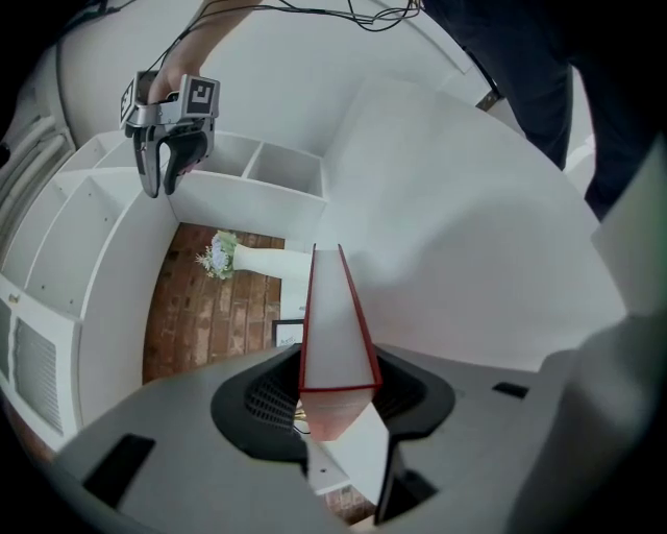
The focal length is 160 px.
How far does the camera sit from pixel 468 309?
126 millimetres

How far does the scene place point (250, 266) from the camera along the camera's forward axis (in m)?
0.44

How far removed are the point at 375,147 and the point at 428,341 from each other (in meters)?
0.36

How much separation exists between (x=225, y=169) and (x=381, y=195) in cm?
69.2

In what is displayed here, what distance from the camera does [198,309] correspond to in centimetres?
43.0

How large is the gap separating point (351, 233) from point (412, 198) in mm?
158

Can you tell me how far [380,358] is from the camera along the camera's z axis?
0.09 meters

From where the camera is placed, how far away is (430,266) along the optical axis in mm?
172

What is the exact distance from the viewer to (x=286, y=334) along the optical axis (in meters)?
0.45

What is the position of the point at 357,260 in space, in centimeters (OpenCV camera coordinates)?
(5.0, -1.2, 31.0)

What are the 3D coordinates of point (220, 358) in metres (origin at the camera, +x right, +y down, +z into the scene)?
(-0.363, 0.297, 0.402)

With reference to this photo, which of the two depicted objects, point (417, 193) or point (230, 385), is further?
point (417, 193)

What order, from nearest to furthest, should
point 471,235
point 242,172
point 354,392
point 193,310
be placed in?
point 354,392 → point 471,235 → point 193,310 → point 242,172

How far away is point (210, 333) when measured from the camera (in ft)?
1.38

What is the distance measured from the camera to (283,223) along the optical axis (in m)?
0.55

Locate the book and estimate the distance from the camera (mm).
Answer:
(336, 335), 102 mm

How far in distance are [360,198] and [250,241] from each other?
1.559ft

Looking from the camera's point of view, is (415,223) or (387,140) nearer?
(415,223)
